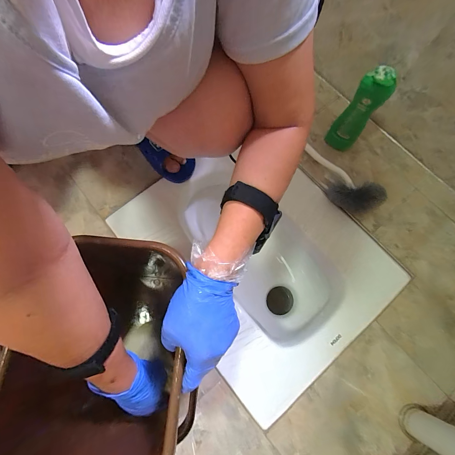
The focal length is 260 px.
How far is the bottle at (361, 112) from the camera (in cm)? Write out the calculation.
Edge pixels: (392, 67), (330, 146)
Physical size: about 21.3 cm
Size in the image = sqrt((392 - 330)^2 + (146 - 67)^2) = 100 px
Depth = focal length * physical size / size in the image = 260 * 21.3 / 100 = 55.4 cm
